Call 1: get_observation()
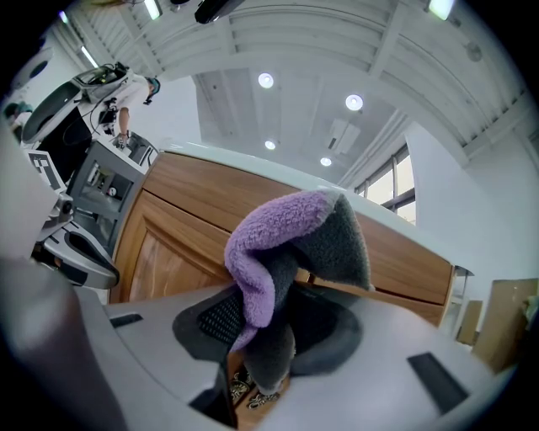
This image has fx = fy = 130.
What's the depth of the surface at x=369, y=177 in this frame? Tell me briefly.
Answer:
About 4.25m from the camera.
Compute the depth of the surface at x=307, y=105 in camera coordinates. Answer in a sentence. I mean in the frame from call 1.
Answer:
I'd say 3.32m.
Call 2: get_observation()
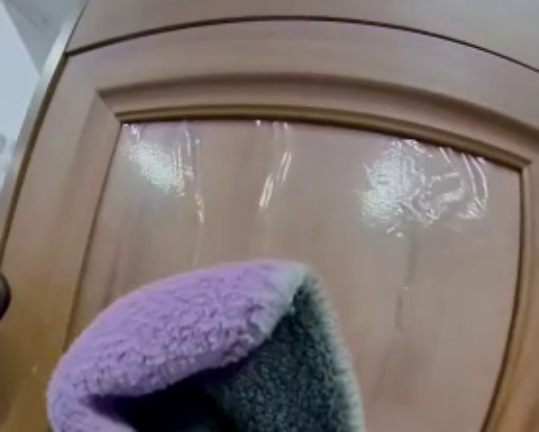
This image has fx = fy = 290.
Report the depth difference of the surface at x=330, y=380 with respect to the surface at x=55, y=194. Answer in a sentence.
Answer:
I'd say -0.05m.
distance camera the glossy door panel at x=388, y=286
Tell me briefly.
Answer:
Depth: 0.10m.
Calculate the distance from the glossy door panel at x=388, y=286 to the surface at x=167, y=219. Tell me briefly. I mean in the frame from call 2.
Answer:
~0.08m
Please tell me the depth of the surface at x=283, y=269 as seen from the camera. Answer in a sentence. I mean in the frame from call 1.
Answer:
The surface at x=283, y=269 sits about 0.09m away.
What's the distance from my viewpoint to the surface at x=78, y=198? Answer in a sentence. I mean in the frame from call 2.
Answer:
It's roughly 0.12m from the lens.
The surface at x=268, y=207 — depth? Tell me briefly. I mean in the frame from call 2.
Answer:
Roughly 0.11m from the viewpoint.
